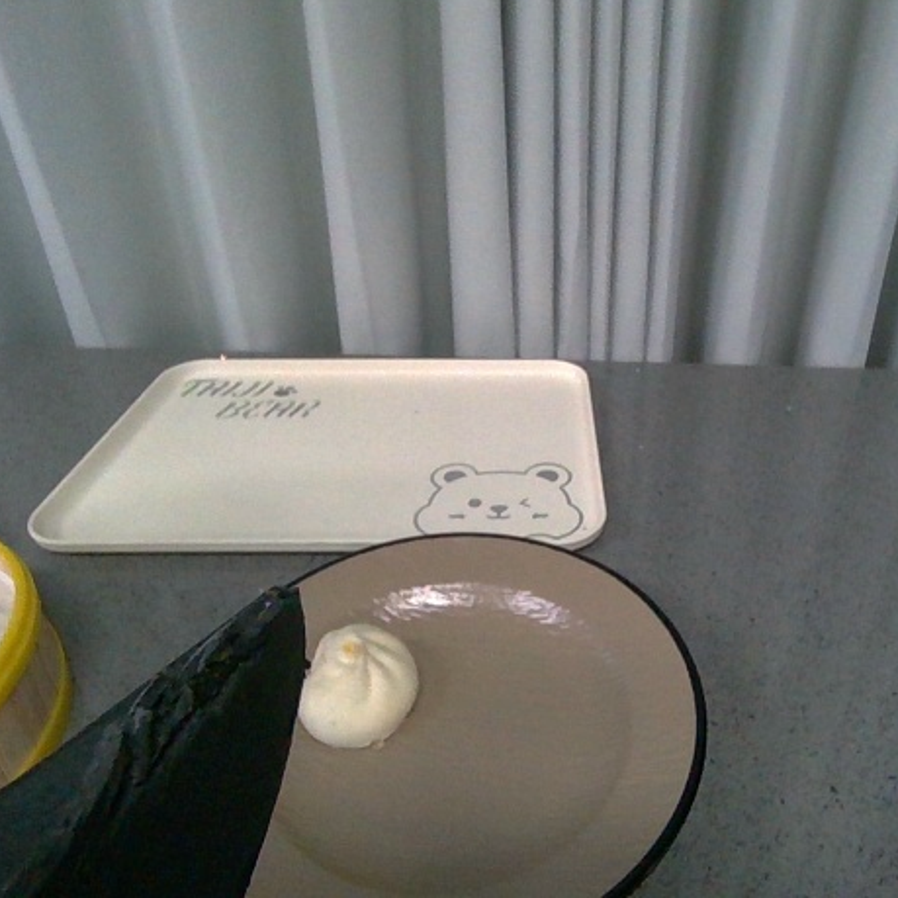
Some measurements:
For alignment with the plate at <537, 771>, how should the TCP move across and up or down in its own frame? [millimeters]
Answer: left by 10 mm, then down by 226 mm
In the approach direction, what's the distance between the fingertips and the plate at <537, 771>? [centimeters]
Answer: 14.4 cm
